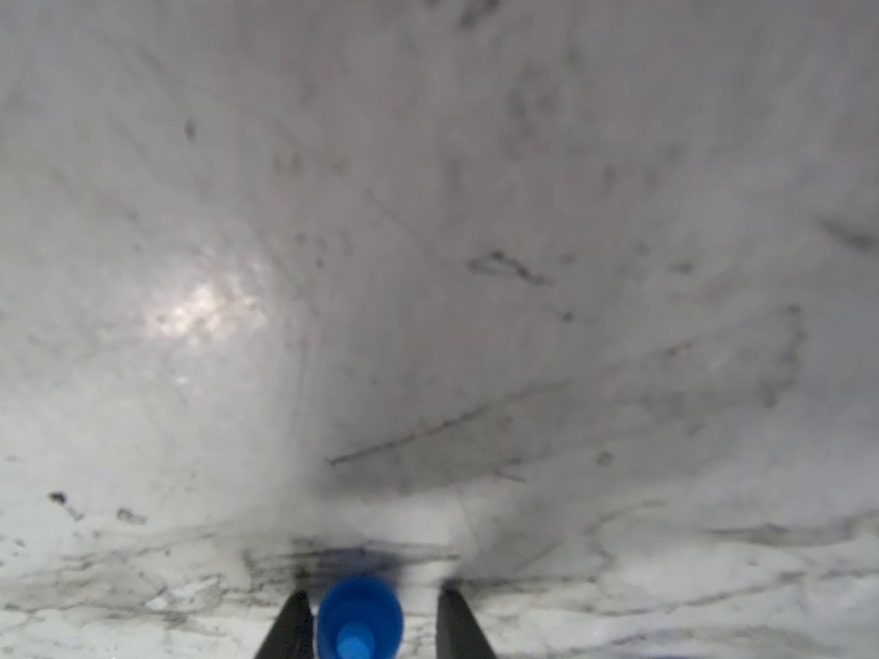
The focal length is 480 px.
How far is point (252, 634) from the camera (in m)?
0.109
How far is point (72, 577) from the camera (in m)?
0.096
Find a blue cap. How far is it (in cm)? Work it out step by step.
Pixel: (358, 610)
Opposite edges: (316, 632), (401, 632)
Size in pixels = 401 - 316 = 85 px
Real size ≈ 1.5 cm
Distance from the camera = focal length · real size / size in pixels = 480 · 1.5 / 85 = 8.5 cm
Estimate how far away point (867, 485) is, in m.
0.066
